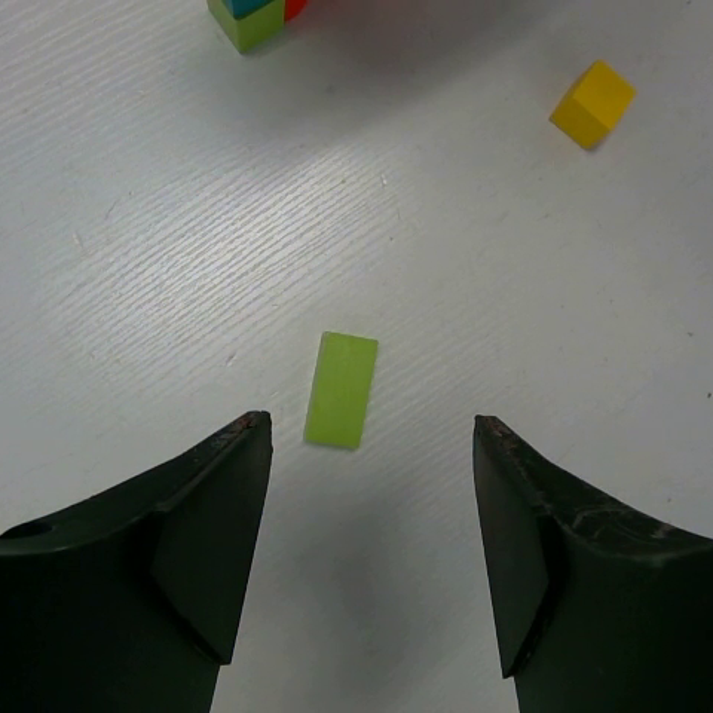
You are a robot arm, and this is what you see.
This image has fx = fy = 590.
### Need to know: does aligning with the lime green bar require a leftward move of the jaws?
yes

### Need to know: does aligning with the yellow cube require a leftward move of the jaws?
no

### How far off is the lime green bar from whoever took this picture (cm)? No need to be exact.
26 cm

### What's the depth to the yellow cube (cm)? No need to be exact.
27 cm

